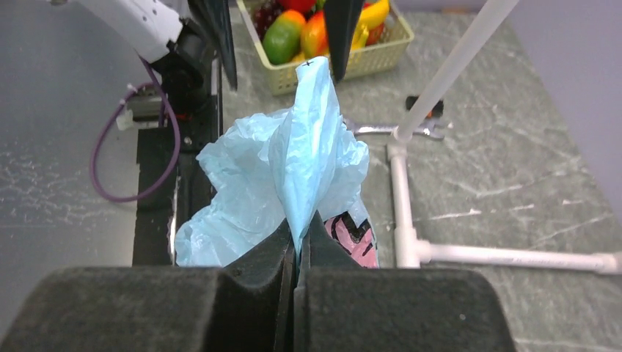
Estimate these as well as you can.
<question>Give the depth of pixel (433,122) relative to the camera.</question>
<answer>620 mm</answer>
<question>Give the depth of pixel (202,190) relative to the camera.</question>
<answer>497 mm</answer>
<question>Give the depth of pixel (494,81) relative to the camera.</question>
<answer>699 mm</answer>
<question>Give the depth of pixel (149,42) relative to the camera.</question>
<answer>407 mm</answer>
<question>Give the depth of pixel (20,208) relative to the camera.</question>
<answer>447 mm</answer>
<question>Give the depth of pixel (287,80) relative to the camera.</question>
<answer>561 mm</answer>
